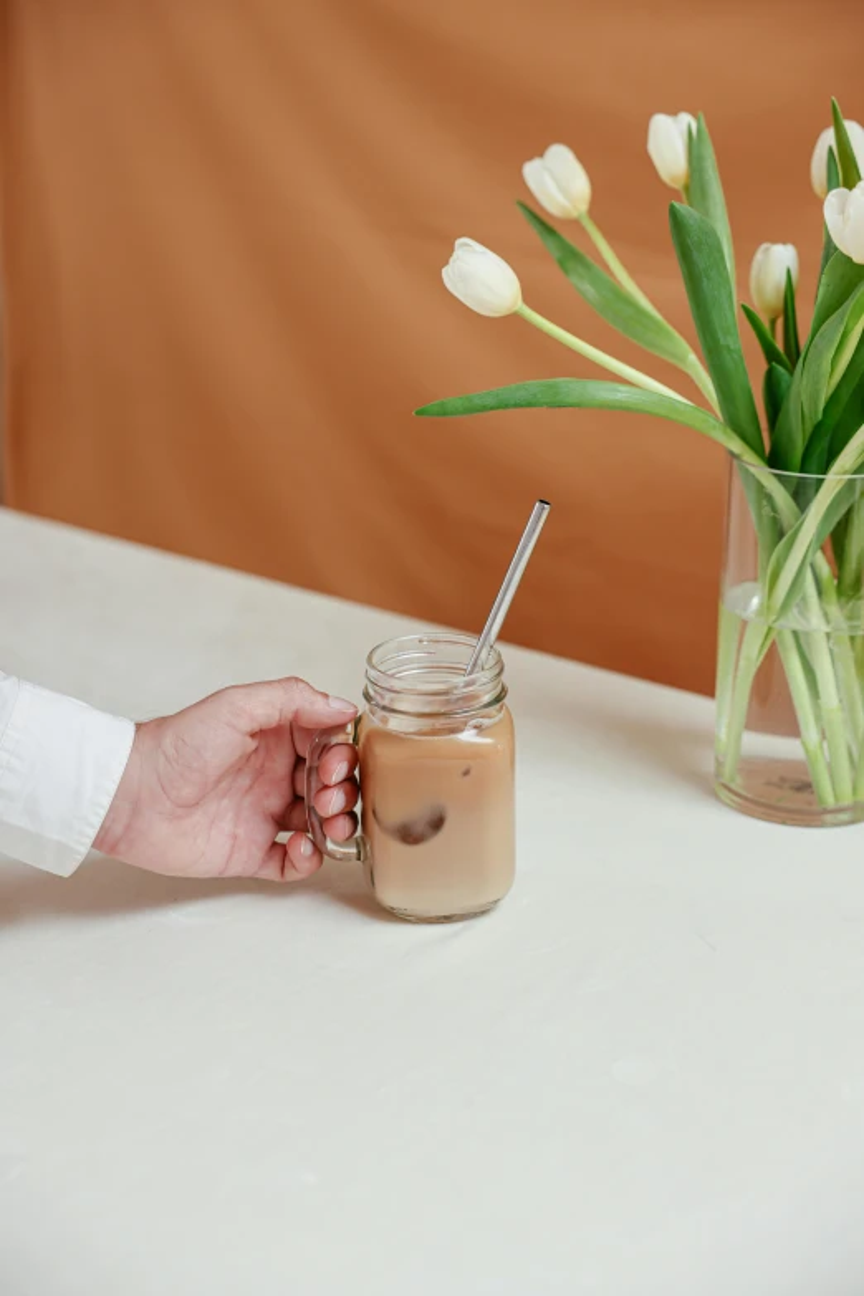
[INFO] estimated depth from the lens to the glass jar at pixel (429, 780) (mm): 1080
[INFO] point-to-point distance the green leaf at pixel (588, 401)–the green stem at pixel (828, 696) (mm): 203
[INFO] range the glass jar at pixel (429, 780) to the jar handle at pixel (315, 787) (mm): 72
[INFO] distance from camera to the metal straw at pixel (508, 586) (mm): 1112
